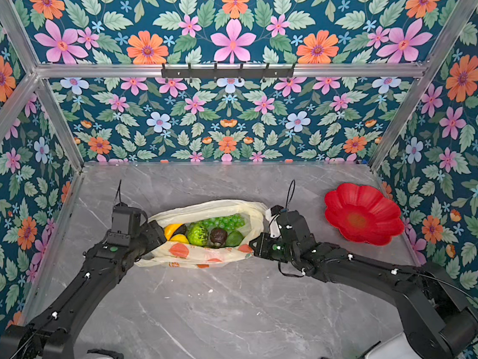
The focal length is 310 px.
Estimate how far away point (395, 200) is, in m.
1.15
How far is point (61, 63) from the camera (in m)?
0.94
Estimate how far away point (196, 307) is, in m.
0.88
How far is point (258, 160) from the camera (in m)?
1.26
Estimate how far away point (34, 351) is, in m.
0.46
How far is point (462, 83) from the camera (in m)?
0.84
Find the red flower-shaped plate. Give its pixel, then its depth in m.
(363, 214), 1.087 m
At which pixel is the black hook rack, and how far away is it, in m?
(267, 73), 0.935 m
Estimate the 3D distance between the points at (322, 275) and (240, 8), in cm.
70.3
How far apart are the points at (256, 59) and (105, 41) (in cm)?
44.4
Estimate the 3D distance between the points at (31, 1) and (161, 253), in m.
0.75
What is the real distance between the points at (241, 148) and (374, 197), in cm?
50.9
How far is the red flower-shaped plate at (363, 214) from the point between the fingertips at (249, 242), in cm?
46.0
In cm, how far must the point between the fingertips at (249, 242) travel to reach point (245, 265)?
9.6
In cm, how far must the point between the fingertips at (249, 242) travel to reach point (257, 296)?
15.6
